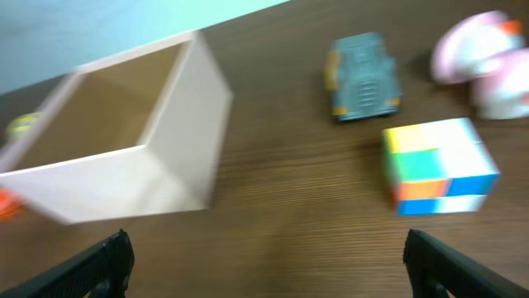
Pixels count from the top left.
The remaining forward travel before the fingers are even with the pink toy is 17.6 cm.
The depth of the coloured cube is 17.2 cm.
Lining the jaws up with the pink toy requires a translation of 19.1 cm right and 4.9 cm up.
